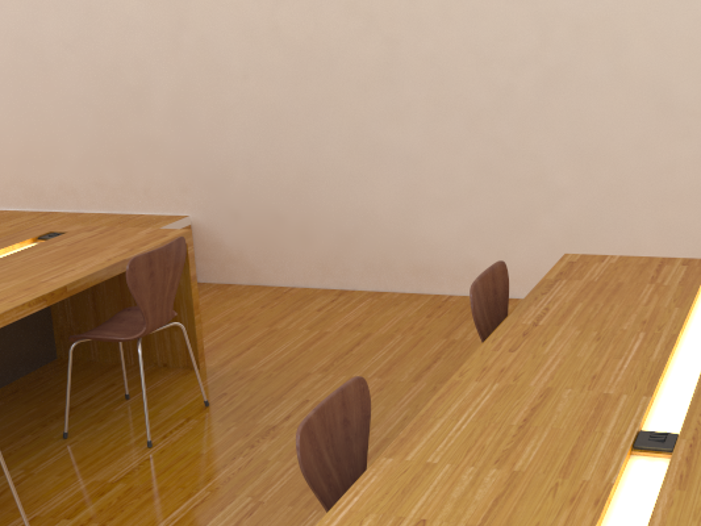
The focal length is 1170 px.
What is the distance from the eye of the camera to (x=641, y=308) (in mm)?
3456

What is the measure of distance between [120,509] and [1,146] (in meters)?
3.55

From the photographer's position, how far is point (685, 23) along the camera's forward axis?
16.9 feet

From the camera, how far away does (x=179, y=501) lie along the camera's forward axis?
3797 millimetres

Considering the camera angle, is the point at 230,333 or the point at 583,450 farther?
the point at 230,333

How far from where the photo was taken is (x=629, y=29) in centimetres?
524

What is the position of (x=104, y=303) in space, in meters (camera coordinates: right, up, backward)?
(-1.06, -0.17, -5.16)

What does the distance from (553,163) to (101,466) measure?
2600mm

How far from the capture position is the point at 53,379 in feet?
16.6

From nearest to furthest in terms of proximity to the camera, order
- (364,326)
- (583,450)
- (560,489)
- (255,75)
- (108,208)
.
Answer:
(560,489), (583,450), (364,326), (255,75), (108,208)

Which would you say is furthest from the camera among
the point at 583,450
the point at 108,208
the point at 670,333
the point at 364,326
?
the point at 108,208

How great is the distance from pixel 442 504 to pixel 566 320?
1.23m

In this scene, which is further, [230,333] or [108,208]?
[108,208]

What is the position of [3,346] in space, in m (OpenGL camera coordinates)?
(-1.45, -0.35, -5.00)

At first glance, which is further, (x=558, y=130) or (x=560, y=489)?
(x=558, y=130)

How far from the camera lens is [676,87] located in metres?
5.22

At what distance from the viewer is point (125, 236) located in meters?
4.90

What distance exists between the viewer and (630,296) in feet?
11.8

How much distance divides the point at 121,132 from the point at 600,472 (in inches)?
180

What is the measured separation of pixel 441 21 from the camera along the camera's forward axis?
18.3ft

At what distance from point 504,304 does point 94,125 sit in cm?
345

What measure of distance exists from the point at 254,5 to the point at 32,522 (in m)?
3.10

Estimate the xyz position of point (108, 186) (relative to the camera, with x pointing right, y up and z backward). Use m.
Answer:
(-1.33, 0.42, -6.56)
